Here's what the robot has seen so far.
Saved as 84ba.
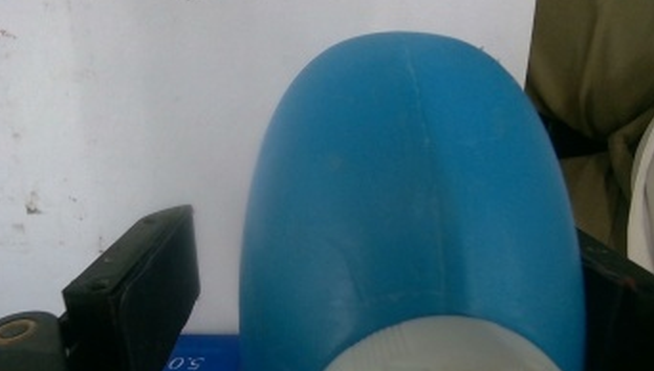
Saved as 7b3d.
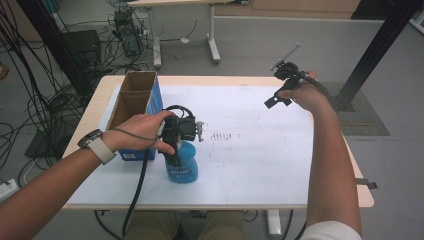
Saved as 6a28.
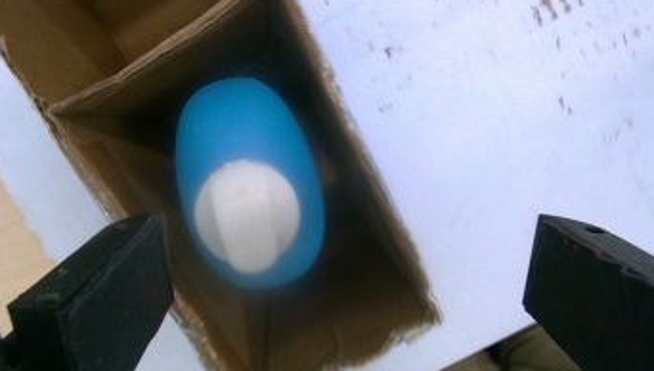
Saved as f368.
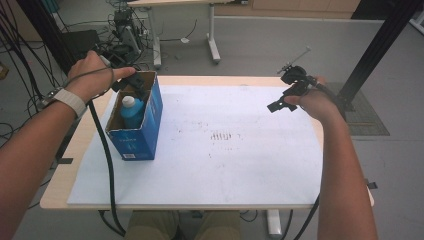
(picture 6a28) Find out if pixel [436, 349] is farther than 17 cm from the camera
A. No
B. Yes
B. Yes
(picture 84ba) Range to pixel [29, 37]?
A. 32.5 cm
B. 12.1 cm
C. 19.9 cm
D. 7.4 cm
C. 19.9 cm
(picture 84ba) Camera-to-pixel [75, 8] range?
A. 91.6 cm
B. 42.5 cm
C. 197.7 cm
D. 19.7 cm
D. 19.7 cm
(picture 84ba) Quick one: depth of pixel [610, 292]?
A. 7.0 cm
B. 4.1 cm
A. 7.0 cm
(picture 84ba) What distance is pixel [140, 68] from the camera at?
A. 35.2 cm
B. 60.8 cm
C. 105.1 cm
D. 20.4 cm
D. 20.4 cm
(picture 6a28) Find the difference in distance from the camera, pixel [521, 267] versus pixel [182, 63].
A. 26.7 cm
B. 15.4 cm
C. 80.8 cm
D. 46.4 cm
B. 15.4 cm
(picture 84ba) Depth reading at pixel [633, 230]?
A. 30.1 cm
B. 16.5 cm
A. 30.1 cm
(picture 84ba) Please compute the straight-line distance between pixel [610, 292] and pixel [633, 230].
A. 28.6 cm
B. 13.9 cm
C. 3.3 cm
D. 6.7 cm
A. 28.6 cm
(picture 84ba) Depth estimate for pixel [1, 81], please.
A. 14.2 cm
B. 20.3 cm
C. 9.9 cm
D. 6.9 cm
B. 20.3 cm
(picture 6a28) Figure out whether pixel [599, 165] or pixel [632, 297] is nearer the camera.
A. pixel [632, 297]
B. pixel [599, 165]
A. pixel [632, 297]
